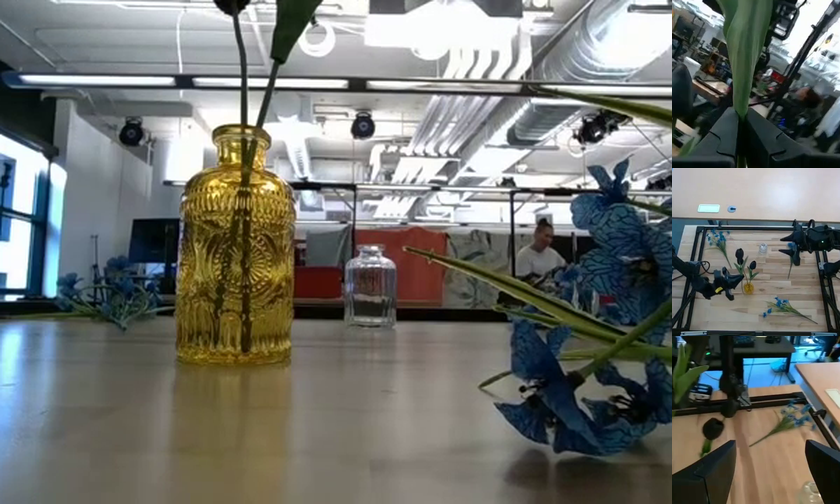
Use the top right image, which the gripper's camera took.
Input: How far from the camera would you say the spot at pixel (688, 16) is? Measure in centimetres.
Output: 523.7 cm from the camera.
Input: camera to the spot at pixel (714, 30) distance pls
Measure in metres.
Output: It's 5.454 m away.
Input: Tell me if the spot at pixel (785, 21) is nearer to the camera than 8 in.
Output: No.
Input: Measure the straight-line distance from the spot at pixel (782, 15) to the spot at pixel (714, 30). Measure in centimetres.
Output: It's about 544.3 cm.
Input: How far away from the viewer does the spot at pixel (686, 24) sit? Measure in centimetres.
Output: About 530.5 cm from the camera.
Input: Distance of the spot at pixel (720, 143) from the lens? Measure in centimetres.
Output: I'd estimate 6.4 cm.
